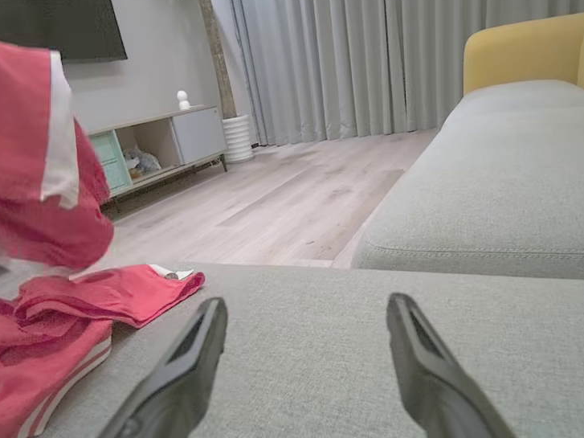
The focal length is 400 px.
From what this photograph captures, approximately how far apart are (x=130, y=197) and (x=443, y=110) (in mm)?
2553

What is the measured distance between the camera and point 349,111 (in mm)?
3740

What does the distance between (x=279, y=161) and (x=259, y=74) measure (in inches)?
47.27

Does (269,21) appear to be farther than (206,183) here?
Yes

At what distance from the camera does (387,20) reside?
337.8 centimetres

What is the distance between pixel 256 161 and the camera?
11.094 ft

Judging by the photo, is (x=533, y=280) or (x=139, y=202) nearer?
(x=533, y=280)

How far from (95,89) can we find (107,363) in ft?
8.88

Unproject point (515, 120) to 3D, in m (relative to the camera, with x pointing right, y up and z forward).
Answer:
(0.609, 0.265, 1.112)

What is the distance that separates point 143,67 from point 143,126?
0.45 m

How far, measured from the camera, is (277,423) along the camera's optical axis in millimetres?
218

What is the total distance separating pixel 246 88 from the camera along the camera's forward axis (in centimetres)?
406.2

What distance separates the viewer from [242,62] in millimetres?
3999

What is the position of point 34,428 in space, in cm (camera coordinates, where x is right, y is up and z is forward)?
(-17.1, -13.8, 24.6)

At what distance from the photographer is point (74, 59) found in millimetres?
2409

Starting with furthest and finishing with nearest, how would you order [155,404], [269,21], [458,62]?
[269,21]
[458,62]
[155,404]

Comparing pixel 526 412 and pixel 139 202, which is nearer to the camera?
pixel 526 412

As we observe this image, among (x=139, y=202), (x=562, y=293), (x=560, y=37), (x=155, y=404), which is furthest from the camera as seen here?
(x=139, y=202)

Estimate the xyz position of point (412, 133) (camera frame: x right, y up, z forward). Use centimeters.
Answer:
(99.5, 69.2, 339.0)

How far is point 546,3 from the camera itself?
9.570 feet

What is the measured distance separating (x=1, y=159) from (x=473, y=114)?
1.48 meters

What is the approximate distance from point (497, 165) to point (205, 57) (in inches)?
128.72

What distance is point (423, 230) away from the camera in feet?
1.84
